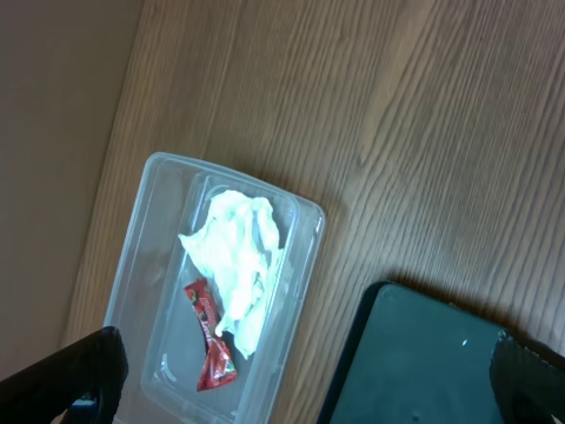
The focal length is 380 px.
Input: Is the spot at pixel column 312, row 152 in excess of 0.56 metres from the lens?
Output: nope
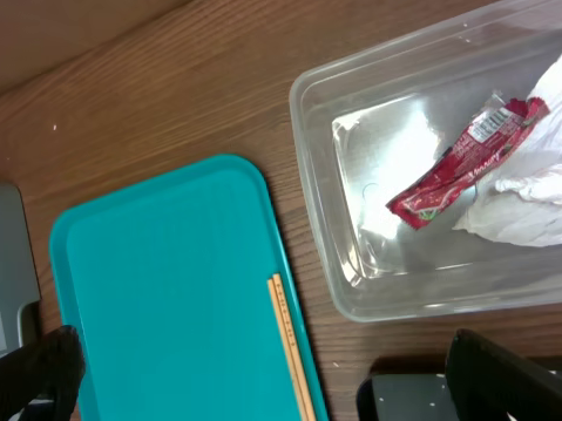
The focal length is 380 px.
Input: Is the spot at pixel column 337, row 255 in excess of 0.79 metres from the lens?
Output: nope
